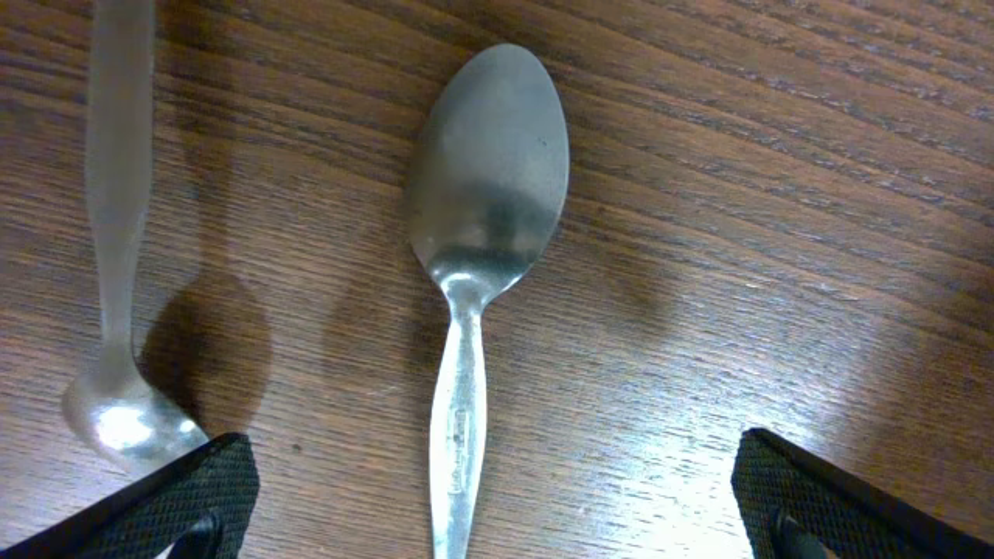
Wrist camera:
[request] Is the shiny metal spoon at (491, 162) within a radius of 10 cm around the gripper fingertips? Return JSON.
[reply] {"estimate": true}
